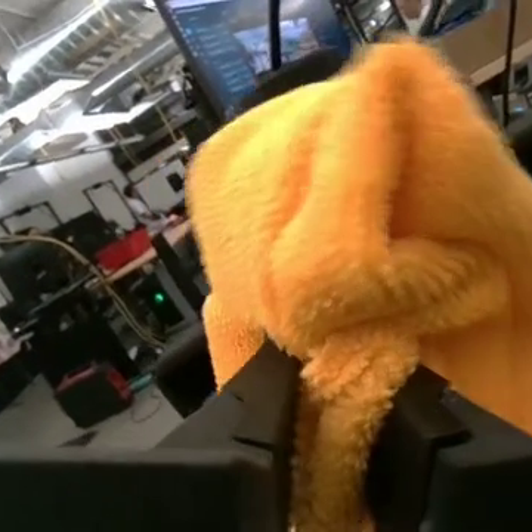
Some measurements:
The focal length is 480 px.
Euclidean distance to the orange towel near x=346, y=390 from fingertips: 3.0 cm
